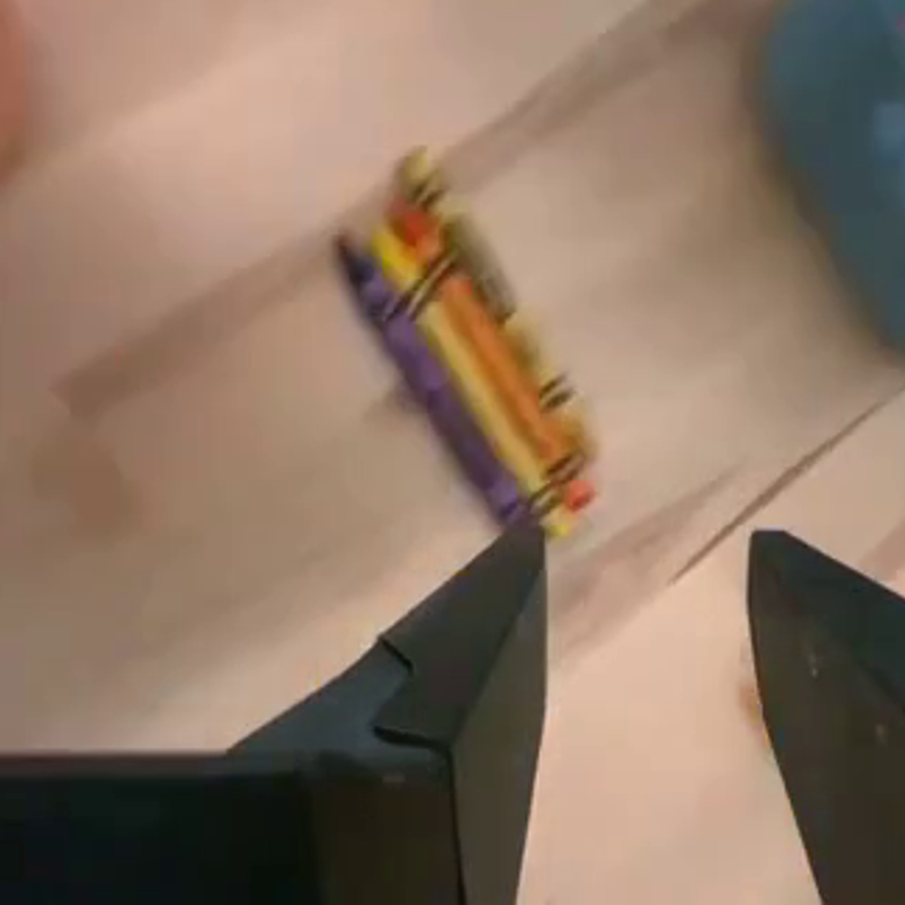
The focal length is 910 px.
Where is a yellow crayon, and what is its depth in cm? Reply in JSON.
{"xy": [423, 182], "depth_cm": 23.0}
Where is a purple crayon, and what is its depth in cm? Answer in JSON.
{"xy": [423, 372], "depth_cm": 22.7}
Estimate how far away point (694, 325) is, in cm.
25.8
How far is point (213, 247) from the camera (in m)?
0.217
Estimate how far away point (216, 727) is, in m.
0.212
